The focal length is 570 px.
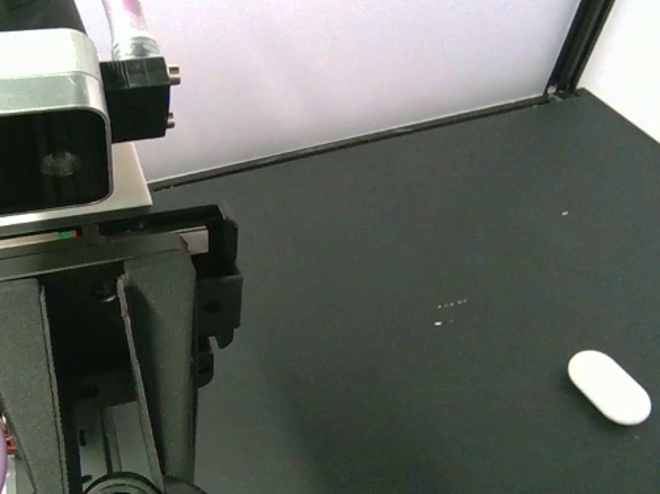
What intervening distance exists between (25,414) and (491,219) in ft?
1.95

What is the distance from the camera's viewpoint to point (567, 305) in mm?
589

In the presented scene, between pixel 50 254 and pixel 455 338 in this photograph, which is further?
pixel 455 338

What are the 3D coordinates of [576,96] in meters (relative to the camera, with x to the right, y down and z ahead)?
(0.340, -0.212, 0.859)

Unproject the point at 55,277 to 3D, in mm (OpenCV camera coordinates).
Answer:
(-75, 8, 147)

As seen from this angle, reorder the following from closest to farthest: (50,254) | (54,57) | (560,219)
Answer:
(54,57) < (50,254) < (560,219)

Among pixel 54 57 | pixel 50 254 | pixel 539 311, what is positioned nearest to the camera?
pixel 54 57

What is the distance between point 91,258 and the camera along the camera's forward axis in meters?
0.15

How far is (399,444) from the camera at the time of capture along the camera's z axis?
47.3cm

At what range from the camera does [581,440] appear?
494 mm

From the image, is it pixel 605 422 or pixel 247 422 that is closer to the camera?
pixel 247 422

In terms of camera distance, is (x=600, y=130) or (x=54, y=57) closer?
(x=54, y=57)

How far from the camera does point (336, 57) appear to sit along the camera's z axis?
722mm

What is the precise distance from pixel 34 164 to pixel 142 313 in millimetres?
51

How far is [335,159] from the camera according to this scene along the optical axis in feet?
2.36

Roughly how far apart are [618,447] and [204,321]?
435 mm

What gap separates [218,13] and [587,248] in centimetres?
46.9

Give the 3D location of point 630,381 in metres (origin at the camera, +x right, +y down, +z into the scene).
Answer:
(0.243, 0.111, 0.510)

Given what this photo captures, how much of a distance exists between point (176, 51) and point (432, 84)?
0.37 metres

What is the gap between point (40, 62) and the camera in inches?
4.33

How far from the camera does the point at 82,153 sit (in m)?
0.12

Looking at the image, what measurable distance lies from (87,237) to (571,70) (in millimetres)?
874

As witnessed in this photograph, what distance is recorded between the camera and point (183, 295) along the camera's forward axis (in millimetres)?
155
